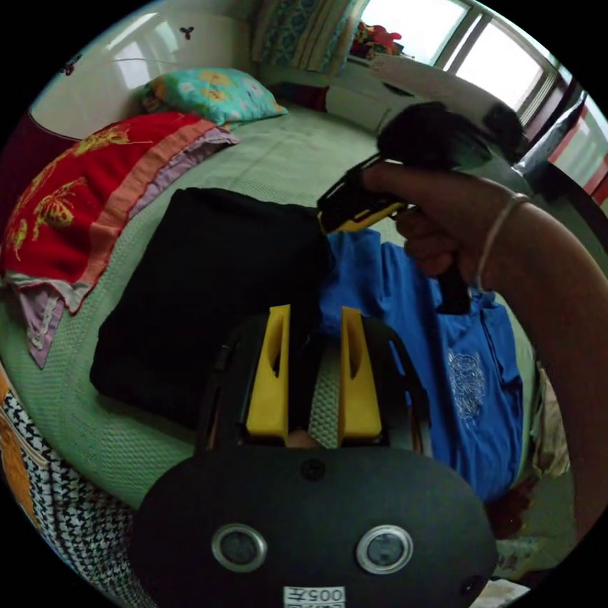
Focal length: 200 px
1. At what distance from the camera does the bed at pixel (278, 160) appear? Measure in millimetres. Use a full sentence.
Seen from the camera, the bed at pixel (278, 160) lies at a depth of 523 mm.
2. Please tell me the depth of the point at (442, 382) as seen from the camera. Measure in millimetres. Use a full sentence.
The z-distance from the camera to the point at (442, 382) is 268 mm.
3. Is the point at (291, 190) more remote from the camera than the point at (197, 204)? Yes or no?
Yes.
4. Now find how far the spread-flat blue t-shirt at pixel (468, 372) is from the bed at pixel (278, 160). Measure in millimetres. Use a full sentence.
The distance from the bed at pixel (278, 160) to the spread-flat blue t-shirt at pixel (468, 372) is 756 mm.
